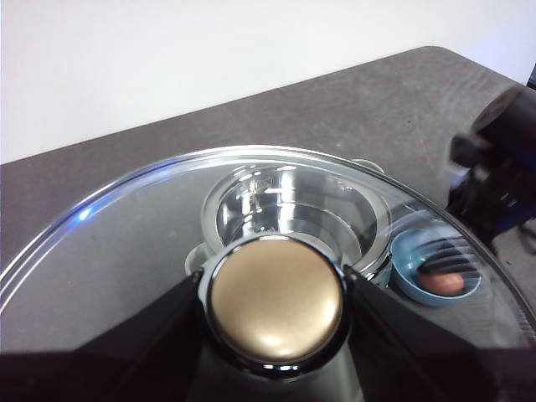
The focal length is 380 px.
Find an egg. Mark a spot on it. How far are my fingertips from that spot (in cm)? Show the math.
Where the fingertips would meet: pixel (273, 278), depth ~ 13.3 cm
Egg: pixel (443, 282), depth ~ 50.0 cm
Forward = object depth - fingertip depth = 50.0 - 13.3 = 36.7 cm
Right of the fingertips ~ 22.2 cm
Down from the fingertips ~ 8.0 cm
Straight-line distance = sqrt(forward**2 + right**2 + down**2) = sqrt(36.7**2 + 22.2**2 + 8.0**2) = 43.6 cm
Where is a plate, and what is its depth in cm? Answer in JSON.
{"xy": [409, 280], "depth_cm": 50.5}
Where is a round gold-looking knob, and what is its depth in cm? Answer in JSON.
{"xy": [275, 300], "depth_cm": 9.9}
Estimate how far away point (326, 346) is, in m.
0.094
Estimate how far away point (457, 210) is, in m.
0.450
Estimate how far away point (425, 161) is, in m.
0.748
